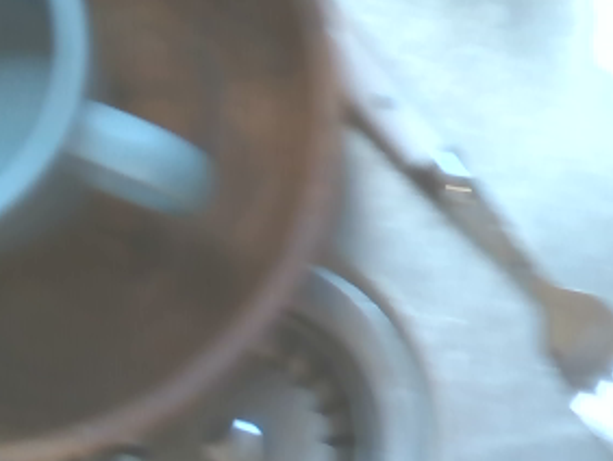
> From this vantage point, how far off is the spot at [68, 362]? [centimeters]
36.2 centimeters from the camera.
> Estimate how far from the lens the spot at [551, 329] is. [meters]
0.364 meters.
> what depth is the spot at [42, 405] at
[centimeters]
Roughly 34.9 centimeters from the viewpoint.
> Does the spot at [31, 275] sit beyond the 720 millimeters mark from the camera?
nope
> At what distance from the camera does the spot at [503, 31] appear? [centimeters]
I'd say 37.6 centimeters.
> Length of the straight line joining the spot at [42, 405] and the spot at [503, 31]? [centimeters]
About 16.3 centimeters.
